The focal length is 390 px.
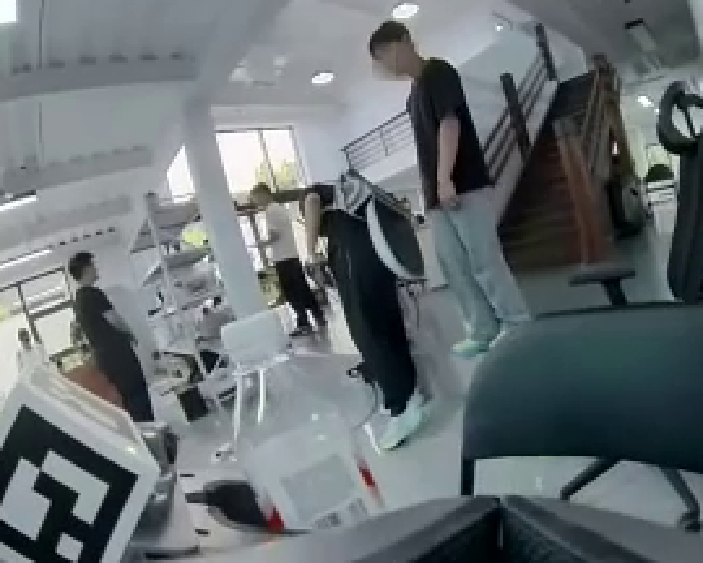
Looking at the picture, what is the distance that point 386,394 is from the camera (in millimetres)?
1896

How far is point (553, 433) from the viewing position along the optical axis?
0.396 metres

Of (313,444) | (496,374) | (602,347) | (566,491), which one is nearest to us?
(313,444)

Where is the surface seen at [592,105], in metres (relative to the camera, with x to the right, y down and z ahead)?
(2.307, -1.875, 3.304)

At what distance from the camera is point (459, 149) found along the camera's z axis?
1.608 m

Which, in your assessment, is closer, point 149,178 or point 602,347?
point 602,347

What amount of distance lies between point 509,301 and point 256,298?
7.331ft

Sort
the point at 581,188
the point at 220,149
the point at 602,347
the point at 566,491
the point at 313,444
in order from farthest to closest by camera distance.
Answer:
the point at 220,149 > the point at 581,188 > the point at 566,491 > the point at 602,347 > the point at 313,444

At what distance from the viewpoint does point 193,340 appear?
11.830 feet

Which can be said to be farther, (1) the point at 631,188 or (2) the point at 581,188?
(1) the point at 631,188

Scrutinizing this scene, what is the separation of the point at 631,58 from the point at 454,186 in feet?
14.000

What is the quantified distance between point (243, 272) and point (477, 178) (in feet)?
7.405

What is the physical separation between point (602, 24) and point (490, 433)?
4.601m

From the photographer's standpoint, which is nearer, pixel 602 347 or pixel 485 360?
pixel 602 347

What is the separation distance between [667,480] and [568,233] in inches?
113.38

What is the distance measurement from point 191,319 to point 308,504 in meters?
3.777

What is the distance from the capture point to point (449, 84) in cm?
157.6

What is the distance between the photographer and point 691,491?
66.4cm

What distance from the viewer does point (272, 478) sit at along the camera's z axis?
197 millimetres

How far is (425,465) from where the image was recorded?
60.87 inches

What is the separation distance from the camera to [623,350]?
0.330 metres

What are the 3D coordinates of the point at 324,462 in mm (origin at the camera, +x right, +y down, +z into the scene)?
(-18, 92, 198)

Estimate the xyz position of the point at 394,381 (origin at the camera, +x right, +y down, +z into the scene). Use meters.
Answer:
(0.191, 0.481, 1.872)
